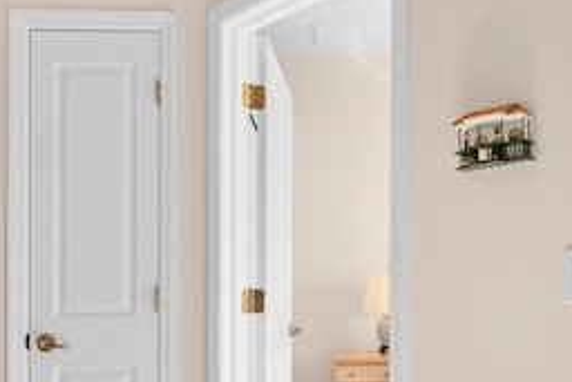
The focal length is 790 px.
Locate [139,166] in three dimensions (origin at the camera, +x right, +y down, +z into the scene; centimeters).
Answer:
(-52, -8, 292)

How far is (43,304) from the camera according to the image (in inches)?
114

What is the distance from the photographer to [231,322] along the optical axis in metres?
2.75

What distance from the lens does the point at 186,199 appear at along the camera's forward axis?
2846 mm

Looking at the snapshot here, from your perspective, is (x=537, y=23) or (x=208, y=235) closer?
(x=537, y=23)

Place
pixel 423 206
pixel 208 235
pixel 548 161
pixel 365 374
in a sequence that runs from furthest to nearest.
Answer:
pixel 365 374 > pixel 208 235 > pixel 423 206 > pixel 548 161

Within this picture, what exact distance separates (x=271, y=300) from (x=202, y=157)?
65 centimetres

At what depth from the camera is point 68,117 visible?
9.71 feet

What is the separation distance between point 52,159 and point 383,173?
11.4 ft

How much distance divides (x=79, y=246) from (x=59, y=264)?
10 cm

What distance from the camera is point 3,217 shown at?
292 centimetres

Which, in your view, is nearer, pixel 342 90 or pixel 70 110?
pixel 70 110

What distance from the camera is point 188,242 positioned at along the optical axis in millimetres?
2835

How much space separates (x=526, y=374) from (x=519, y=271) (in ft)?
0.73

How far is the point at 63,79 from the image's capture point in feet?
9.76

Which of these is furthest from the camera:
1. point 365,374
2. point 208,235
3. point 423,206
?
point 365,374

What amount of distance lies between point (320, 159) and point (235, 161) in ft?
10.8

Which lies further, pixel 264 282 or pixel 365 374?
pixel 365 374

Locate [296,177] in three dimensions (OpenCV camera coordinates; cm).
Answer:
(8, -9, 607)

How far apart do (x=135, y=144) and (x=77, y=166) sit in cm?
22

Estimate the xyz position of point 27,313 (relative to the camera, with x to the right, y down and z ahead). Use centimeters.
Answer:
(-92, 45, 288)

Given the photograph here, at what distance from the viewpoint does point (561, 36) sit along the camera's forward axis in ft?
5.36

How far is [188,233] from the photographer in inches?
112
